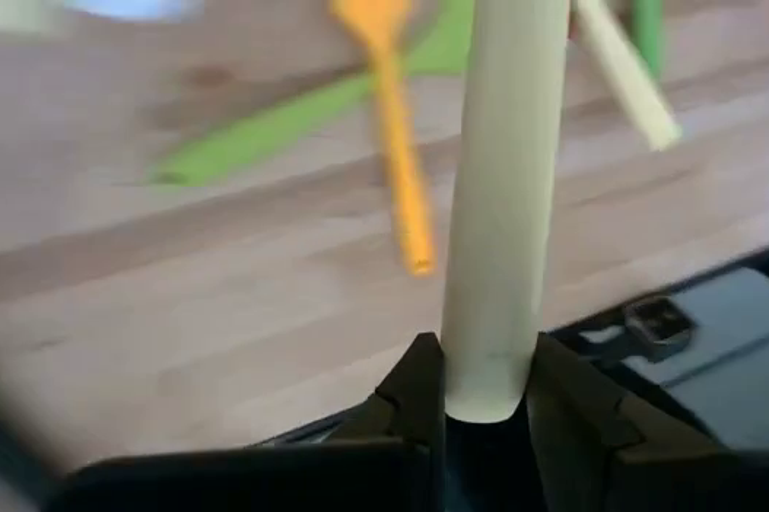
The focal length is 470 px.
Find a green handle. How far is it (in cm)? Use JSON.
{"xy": [257, 136], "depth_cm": 21.2}
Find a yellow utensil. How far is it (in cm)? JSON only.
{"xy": [381, 22], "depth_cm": 20.5}
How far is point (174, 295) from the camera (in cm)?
23.7
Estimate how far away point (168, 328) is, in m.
0.246
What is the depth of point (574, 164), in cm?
30.0
